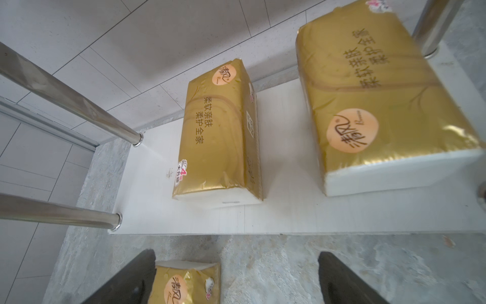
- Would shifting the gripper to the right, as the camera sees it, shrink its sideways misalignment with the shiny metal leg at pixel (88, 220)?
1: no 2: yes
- 1
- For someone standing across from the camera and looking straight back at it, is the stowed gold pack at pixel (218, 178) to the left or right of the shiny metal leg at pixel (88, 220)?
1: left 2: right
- 1
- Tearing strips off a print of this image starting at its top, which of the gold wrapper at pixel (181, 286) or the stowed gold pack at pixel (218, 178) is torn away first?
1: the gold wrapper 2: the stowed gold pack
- 2
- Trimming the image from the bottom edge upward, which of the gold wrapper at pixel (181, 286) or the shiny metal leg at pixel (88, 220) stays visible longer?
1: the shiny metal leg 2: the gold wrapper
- 1
